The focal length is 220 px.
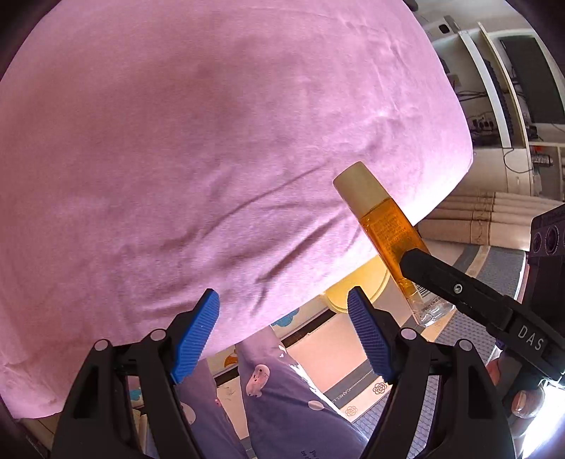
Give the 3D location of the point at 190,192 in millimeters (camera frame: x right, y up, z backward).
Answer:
(-72, 33, -157)

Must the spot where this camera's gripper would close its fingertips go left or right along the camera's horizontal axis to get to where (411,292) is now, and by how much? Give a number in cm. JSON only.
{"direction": "right", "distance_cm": 7.7}

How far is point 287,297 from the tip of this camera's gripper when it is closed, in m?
0.069

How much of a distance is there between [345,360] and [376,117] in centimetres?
67.0

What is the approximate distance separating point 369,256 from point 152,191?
231 mm

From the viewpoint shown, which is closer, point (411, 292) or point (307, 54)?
point (411, 292)

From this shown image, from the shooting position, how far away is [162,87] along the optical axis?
0.434 feet

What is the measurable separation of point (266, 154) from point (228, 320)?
0.482 ft

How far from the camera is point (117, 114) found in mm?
120

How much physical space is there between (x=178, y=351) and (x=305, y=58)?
0.266 m

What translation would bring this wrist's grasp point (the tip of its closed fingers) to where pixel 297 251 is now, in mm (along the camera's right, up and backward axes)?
(12, 20, -61)

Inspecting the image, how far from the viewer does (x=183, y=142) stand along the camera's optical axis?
0.490ft

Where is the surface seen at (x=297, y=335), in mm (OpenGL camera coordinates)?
(58, -405, -810)

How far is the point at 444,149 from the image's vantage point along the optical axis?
282mm

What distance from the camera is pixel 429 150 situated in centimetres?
26.3

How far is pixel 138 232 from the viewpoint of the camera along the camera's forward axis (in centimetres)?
14.3

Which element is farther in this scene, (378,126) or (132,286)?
(378,126)

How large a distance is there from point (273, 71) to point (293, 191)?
124mm

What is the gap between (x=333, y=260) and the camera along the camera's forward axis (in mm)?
208

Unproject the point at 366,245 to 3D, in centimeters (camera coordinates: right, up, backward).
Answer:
(9.1, -1.2, -22.8)

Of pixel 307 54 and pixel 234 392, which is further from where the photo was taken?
pixel 234 392

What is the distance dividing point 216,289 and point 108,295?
0.099 meters

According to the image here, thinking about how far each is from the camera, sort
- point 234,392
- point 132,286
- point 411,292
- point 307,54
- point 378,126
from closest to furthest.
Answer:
point 411,292
point 132,286
point 307,54
point 378,126
point 234,392

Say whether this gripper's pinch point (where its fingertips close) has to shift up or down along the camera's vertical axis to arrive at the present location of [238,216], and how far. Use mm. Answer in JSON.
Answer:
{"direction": "up", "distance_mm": 49}

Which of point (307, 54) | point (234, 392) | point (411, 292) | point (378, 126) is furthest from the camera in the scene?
point (234, 392)

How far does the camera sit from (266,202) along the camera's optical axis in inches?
7.14

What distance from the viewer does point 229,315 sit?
0.568 ft
